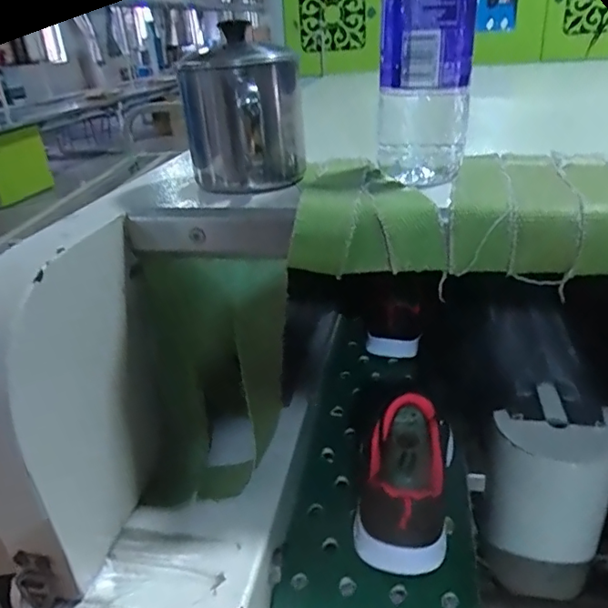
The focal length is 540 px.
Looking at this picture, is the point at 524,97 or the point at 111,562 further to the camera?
the point at 524,97

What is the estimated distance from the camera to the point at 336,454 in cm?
50.7

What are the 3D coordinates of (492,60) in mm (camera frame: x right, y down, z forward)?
(572, -737, 1626)

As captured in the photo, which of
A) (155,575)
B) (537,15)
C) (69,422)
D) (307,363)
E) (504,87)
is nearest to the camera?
(155,575)

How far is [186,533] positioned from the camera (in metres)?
0.376

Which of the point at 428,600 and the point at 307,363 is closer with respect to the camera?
the point at 428,600

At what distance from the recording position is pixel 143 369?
1.421 feet

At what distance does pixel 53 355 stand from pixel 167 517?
14.4 centimetres

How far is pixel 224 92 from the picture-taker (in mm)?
380

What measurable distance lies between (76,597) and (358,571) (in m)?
0.191

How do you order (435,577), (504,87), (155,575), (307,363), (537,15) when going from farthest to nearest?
(504,87) > (537,15) > (307,363) > (435,577) > (155,575)

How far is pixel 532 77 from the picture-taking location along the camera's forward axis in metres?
1.638

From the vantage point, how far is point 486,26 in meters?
1.555

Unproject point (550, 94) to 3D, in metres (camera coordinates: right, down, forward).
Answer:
(0.764, -0.651, 1.668)

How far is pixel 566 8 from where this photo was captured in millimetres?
1491

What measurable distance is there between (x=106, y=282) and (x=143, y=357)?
0.295 feet

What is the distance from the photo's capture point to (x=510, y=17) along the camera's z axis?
153.7 cm

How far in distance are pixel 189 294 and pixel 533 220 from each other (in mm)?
228

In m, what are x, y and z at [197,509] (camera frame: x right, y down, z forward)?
(-0.078, 0.150, 0.392)

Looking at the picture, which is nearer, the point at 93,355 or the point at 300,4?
the point at 93,355

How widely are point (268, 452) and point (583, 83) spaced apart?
5.547 ft

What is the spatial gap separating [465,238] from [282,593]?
0.279m

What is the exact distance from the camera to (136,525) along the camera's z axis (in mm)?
381
